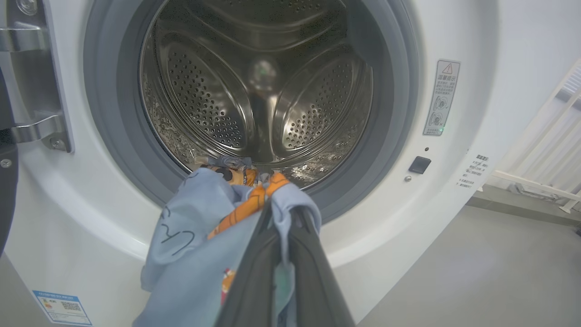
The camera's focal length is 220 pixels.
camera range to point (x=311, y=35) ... 19 inches.
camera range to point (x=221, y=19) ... 18 inches.
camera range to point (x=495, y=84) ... 8 inches.
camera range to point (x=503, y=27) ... 7 inches.
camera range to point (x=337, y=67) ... 22 inches.
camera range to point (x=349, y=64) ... 22 inches.
